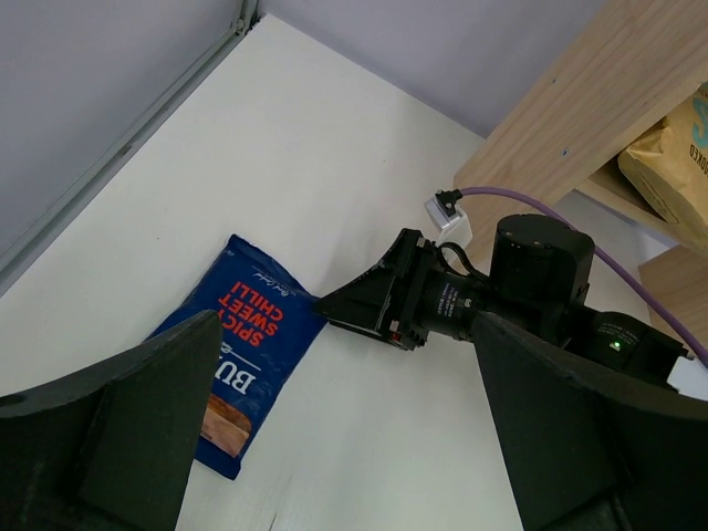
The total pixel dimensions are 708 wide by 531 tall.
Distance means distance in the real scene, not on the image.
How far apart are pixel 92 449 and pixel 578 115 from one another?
0.470m

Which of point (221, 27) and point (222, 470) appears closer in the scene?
point (222, 470)

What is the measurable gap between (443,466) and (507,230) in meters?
0.258

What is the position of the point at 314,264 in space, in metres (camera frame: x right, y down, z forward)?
(-0.047, -0.005, 0.493)

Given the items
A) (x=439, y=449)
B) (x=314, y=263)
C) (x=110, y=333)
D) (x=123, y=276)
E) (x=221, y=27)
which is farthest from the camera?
(x=221, y=27)

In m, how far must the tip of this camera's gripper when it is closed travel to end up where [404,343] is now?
0.256

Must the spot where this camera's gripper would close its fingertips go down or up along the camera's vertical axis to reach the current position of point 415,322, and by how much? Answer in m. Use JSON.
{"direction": "down", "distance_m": 0.028}

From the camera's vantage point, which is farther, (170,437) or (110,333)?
(110,333)

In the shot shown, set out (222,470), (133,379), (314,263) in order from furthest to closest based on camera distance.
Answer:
(314,263) → (222,470) → (133,379)

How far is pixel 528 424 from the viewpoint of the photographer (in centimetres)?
10.6

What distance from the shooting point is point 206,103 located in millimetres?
550

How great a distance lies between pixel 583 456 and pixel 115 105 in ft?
1.825

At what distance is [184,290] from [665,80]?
0.447 meters

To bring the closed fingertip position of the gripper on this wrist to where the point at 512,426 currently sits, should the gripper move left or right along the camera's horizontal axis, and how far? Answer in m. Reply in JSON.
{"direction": "right", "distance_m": 0.044}

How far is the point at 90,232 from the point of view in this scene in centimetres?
41.1

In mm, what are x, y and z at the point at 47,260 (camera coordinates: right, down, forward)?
(-278, -8, 384)

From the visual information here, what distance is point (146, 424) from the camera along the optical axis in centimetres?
9.5

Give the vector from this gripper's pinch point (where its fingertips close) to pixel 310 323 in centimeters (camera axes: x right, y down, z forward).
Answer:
(-4.3, 3.5, 28.2)

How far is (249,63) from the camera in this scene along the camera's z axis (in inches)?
24.40

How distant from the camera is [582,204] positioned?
786 millimetres

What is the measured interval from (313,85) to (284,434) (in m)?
0.501

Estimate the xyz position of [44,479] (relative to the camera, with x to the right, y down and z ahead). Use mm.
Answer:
(-47, 32, 64)

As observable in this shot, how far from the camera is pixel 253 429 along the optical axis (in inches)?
14.35

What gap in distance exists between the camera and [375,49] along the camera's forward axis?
2.318 ft

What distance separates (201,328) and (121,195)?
0.381m

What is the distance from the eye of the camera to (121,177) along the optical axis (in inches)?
17.79

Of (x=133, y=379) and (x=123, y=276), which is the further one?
(x=123, y=276)
